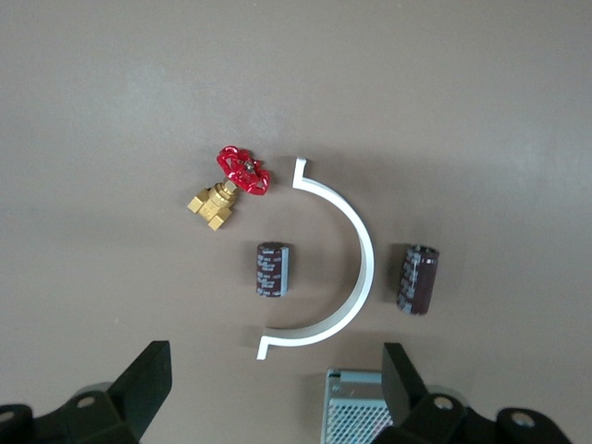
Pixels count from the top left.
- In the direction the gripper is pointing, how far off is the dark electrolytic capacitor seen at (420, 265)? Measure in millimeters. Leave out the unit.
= 164
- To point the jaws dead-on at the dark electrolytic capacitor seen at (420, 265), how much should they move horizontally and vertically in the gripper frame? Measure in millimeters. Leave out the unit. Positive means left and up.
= (-121, 12)
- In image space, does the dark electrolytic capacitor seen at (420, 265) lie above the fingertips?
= yes
